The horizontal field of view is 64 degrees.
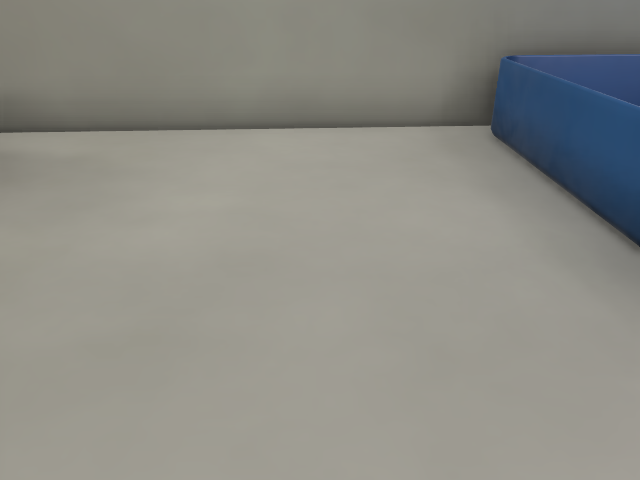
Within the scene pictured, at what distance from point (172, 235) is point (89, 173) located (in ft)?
0.397

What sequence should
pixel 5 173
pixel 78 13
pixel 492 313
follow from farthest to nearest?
pixel 78 13 > pixel 5 173 > pixel 492 313

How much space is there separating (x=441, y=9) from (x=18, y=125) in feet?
1.182

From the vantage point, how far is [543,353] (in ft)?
0.568

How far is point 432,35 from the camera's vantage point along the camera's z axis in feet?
1.364

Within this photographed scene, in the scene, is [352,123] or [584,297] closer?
[584,297]

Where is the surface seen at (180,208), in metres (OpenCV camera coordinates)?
(-0.077, -0.017, 0.285)

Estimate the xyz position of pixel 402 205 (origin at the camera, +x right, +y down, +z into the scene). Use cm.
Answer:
(4.6, -1.9, 28.8)

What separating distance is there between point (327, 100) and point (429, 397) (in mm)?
326

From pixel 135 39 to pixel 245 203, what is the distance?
0.680 feet

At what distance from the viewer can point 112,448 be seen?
138 mm

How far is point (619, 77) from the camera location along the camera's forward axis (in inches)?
16.23

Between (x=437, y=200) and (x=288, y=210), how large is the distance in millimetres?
85

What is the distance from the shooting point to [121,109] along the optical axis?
1.410ft

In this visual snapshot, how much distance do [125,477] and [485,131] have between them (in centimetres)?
38.3

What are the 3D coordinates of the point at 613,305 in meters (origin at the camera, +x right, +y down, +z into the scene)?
(0.113, 0.025, 0.199)

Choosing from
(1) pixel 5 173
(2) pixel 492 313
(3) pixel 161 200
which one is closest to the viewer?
(2) pixel 492 313

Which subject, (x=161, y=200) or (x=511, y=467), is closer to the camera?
(x=511, y=467)

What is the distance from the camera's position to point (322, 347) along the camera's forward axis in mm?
176

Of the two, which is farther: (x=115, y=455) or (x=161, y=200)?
(x=161, y=200)

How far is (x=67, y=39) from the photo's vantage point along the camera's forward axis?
0.404 m

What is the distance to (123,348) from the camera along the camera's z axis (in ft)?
0.578

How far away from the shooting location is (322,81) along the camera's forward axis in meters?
0.428
